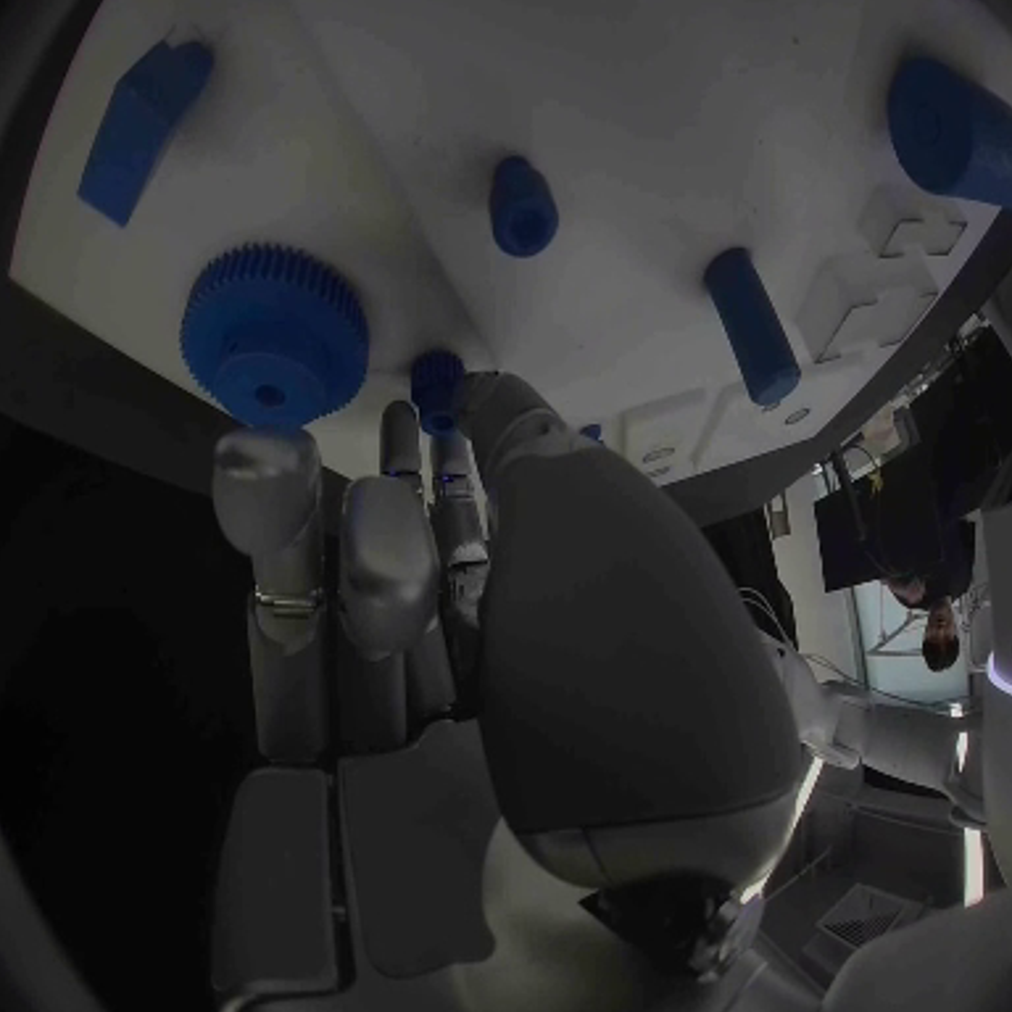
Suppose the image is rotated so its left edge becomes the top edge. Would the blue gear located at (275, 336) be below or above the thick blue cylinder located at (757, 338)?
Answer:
above
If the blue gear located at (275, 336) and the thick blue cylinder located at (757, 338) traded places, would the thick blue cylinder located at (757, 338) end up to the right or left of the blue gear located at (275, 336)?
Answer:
left
